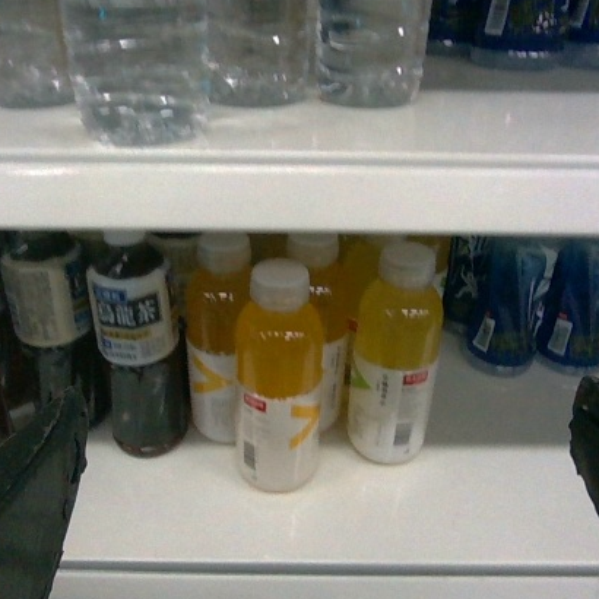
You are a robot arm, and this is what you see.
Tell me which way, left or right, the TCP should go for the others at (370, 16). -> right
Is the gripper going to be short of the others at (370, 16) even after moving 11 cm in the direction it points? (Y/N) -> Y
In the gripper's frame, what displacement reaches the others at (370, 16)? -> 3.9 cm to the right, 3.1 cm up, 26.3 cm forward
